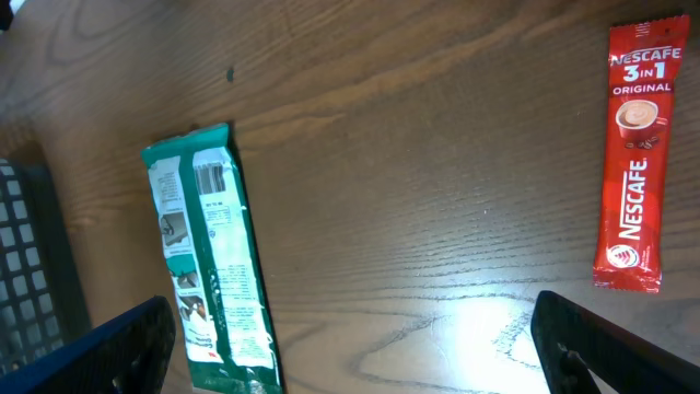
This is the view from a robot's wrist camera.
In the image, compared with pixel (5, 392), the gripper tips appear higher.
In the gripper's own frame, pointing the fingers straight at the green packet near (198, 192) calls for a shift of 160 mm left and 83 mm down.
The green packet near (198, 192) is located 327 mm from the end effector's fingertips.
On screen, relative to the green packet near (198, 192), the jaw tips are lower.
